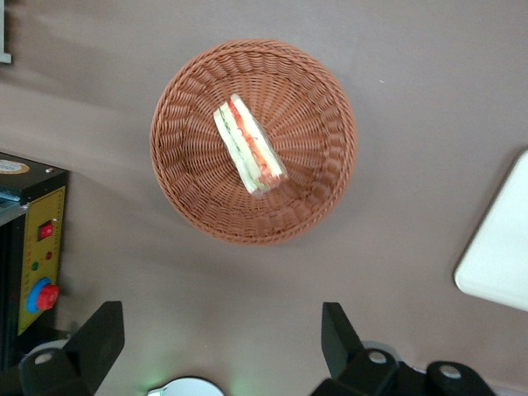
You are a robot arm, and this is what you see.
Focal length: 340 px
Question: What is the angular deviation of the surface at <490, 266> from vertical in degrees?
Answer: 89

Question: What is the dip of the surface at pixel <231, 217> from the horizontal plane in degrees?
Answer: 53

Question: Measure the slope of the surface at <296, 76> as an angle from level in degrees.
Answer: 64

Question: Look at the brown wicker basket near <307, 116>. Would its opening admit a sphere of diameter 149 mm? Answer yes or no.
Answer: yes

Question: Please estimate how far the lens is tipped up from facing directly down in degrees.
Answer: 18

